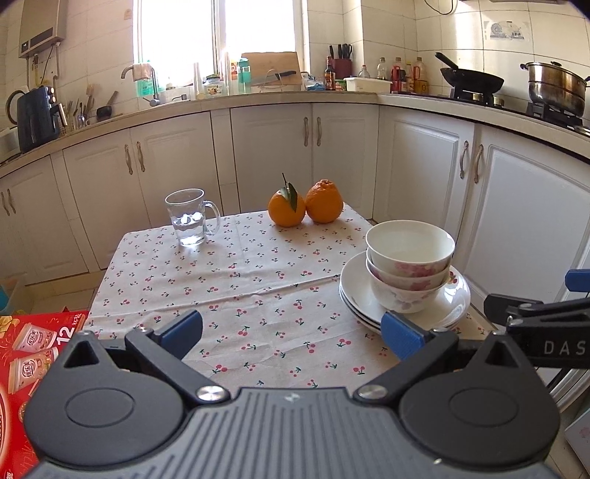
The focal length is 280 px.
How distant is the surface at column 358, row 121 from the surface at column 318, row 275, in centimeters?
Roughly 111.5 cm

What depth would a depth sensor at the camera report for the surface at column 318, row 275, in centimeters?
Roughly 44.2 cm

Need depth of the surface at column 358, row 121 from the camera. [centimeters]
Roughly 127.0 cm

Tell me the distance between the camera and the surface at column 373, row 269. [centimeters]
Roughly 30.7 cm

